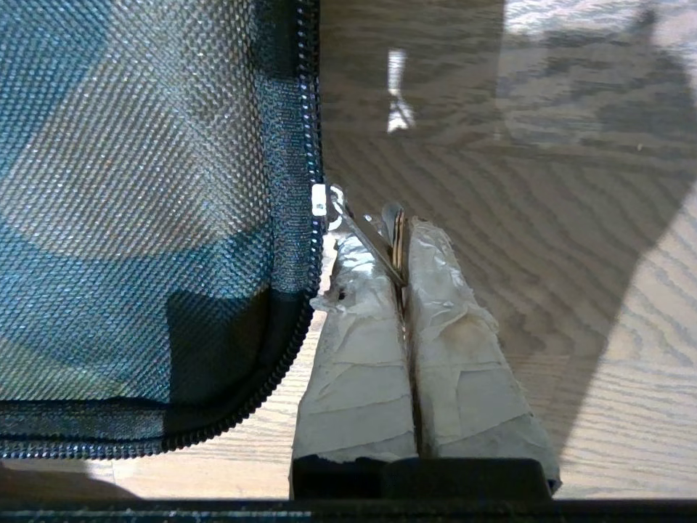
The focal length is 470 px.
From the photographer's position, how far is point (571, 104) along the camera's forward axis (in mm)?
247

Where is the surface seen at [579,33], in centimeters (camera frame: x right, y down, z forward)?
(11.6, -11.5, 23.1)

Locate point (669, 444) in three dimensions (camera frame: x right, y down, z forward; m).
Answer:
(0.264, 0.150, 0.372)

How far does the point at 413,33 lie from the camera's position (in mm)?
233

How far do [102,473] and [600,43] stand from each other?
45.3 centimetres

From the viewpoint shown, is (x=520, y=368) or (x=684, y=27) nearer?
(x=684, y=27)

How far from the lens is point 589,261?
11.46 inches

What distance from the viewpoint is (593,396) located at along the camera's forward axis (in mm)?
347

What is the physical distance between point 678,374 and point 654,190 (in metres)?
0.154

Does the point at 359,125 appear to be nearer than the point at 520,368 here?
Yes

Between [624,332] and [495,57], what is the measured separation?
0.681 ft

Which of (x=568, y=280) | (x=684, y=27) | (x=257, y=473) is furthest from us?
(x=257, y=473)

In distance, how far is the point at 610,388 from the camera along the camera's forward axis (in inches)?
13.49

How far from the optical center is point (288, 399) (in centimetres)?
34.1

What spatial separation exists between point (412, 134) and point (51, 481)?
388 mm

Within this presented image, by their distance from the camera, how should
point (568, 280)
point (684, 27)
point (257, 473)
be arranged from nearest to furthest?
1. point (684, 27)
2. point (568, 280)
3. point (257, 473)

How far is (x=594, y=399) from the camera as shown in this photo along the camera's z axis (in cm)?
34.9

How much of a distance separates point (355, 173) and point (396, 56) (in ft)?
0.217

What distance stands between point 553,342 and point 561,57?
18.6 centimetres

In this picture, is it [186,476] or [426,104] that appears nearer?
[426,104]

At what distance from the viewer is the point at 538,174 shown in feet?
0.871

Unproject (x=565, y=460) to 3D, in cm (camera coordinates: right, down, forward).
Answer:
(18.2, 16.8, 38.5)

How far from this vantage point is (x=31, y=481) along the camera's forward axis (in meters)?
0.370
